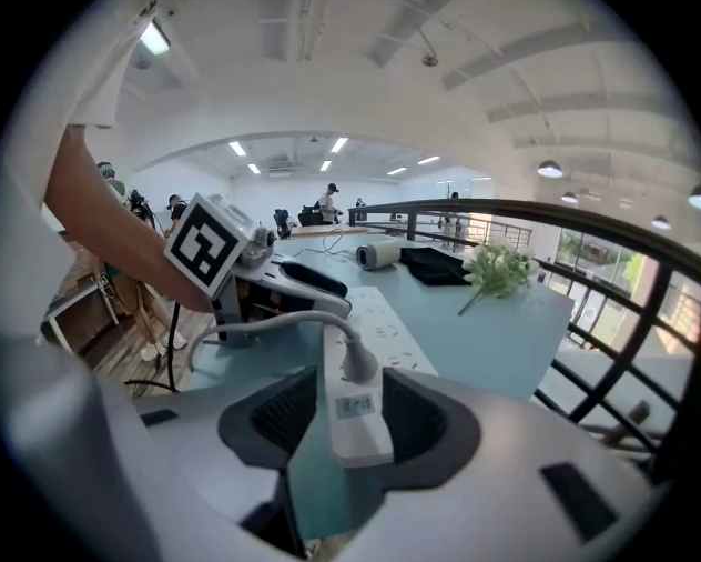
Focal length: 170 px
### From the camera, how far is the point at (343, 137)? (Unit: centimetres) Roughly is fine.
I'd say 205 cm.

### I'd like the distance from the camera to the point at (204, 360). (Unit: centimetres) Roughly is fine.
The point at (204, 360) sits about 15 cm away.

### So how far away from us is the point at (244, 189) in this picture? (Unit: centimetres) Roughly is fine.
Somewhere near 478 cm.

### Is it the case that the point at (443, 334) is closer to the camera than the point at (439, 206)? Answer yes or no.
yes

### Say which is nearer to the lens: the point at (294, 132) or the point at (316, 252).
The point at (316, 252), I think.

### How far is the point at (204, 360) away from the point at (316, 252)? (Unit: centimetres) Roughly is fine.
roughly 54 cm

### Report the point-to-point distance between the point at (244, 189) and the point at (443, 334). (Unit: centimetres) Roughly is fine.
About 674 cm apart.

